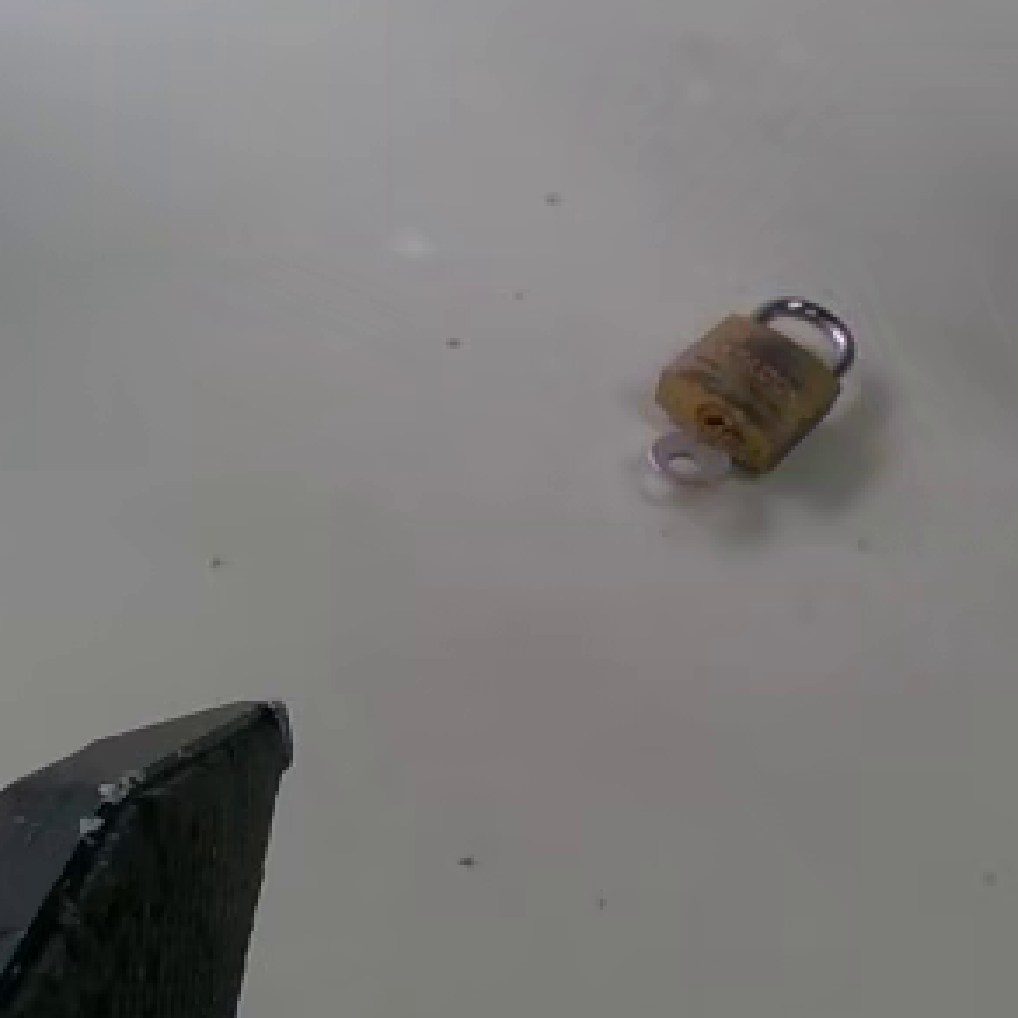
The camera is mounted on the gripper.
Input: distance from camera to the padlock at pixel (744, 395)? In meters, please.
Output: roughly 0.225 meters
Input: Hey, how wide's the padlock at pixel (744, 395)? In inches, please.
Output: roughly 0.9 inches
